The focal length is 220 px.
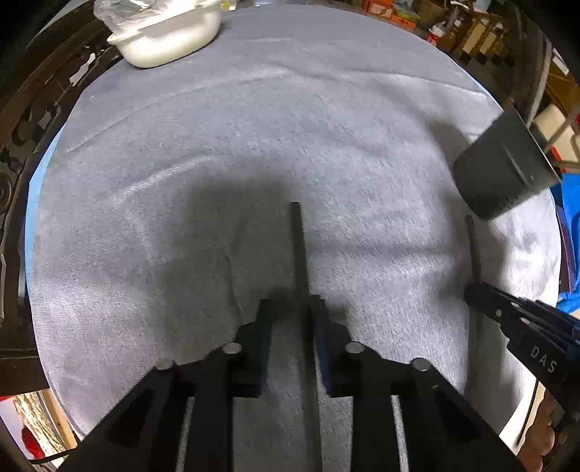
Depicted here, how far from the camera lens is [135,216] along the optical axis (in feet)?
0.43

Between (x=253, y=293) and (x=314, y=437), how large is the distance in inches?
3.99

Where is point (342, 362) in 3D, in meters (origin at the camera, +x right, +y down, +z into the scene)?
(0.021, 0.043, 0.076)

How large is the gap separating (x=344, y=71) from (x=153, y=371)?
29.4 centimetres

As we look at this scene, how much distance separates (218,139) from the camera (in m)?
0.15

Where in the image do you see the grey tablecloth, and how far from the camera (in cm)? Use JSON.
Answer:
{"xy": [218, 145], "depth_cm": 14.7}

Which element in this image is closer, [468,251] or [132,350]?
[132,350]

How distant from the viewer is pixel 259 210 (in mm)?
136

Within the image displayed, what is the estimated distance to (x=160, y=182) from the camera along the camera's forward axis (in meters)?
0.14

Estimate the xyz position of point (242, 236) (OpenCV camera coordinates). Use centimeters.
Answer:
(-2.8, -0.8, 13.1)

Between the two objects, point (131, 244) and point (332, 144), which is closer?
point (131, 244)

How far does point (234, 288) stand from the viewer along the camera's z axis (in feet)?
0.41

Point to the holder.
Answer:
[504, 174]

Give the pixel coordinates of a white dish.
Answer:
[170,36]

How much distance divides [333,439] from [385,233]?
0.14 meters

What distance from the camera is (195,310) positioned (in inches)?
4.68

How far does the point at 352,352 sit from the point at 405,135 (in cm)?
18.5

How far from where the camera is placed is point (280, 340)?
0.387 feet

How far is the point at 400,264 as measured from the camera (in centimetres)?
13.3
